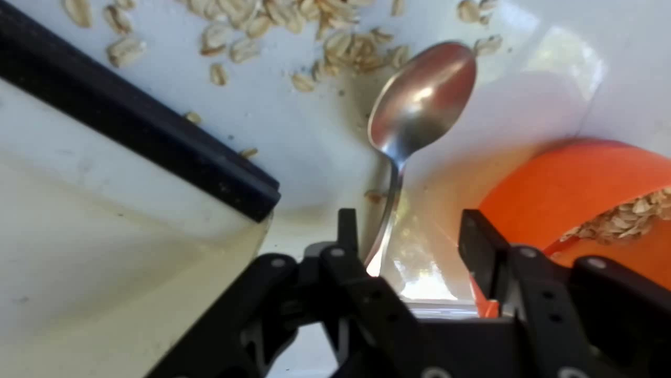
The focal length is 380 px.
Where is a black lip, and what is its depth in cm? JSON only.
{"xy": [141, 121], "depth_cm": 12.2}
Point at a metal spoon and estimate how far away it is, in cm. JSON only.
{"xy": [422, 99], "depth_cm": 14.0}
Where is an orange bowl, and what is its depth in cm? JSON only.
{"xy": [576, 189], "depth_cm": 14.7}
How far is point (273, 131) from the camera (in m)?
0.142
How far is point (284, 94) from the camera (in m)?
0.134
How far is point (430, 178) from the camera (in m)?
0.174
